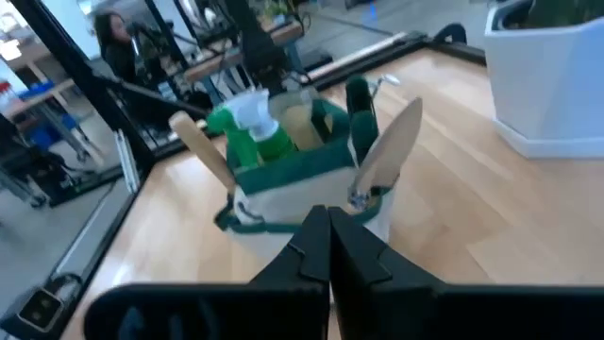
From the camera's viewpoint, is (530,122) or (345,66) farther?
(345,66)

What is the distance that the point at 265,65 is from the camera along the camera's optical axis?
68.5 cm

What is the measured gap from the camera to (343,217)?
3.70 inches

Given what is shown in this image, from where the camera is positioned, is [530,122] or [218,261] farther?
[218,261]

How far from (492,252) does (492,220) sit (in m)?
0.04

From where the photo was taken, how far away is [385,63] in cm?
72.1

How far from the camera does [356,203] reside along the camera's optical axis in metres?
0.21

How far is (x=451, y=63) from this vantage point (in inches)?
23.15

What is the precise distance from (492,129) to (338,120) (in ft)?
0.78

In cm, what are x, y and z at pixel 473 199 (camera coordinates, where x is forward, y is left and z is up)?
(31.2, -17.7, -3.3)

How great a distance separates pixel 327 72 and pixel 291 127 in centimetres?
54.6

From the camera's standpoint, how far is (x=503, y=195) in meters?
0.30

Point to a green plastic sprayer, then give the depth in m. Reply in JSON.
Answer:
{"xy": [252, 127], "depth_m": 0.235}

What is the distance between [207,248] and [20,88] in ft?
17.62

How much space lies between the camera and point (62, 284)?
429mm

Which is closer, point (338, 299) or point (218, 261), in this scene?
point (338, 299)

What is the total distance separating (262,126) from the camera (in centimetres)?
23.9

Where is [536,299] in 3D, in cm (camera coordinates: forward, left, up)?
(3.4, -2.7, -1.5)
